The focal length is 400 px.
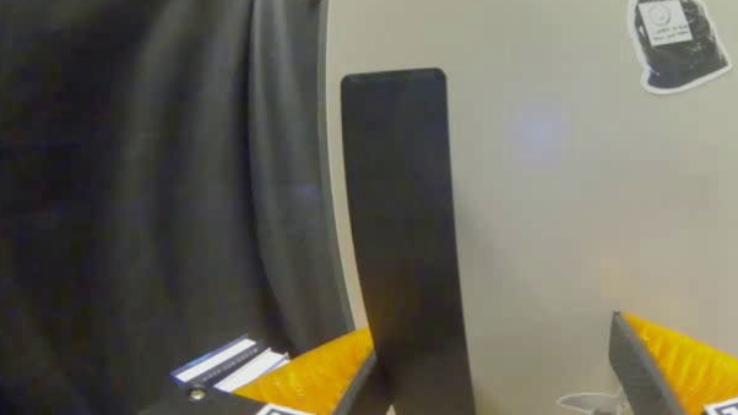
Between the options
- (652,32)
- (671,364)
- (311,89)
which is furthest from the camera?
(311,89)

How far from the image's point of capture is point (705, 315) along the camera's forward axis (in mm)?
120

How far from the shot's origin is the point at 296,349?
2.964ft

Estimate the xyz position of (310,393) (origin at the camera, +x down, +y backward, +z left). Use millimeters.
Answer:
(61, -105, 22)

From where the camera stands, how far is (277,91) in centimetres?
82.6

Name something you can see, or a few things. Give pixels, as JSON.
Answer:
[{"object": "tall black handle", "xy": [405, 249]}]

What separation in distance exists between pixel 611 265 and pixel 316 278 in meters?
0.756

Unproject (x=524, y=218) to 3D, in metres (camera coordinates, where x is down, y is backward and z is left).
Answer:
(0.005, -0.142, -0.057)

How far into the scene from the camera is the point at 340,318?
84.2 centimetres

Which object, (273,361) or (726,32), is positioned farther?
(273,361)

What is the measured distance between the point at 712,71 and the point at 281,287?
88.7 centimetres

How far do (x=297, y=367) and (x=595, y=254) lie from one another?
118 mm

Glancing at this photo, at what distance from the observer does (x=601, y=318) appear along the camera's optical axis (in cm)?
13.7

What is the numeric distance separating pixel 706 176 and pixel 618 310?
7.3 centimetres

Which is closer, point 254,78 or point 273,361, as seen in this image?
point 273,361

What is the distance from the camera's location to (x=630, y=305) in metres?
0.132

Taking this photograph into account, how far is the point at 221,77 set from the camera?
31.91 inches

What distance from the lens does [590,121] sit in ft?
0.420
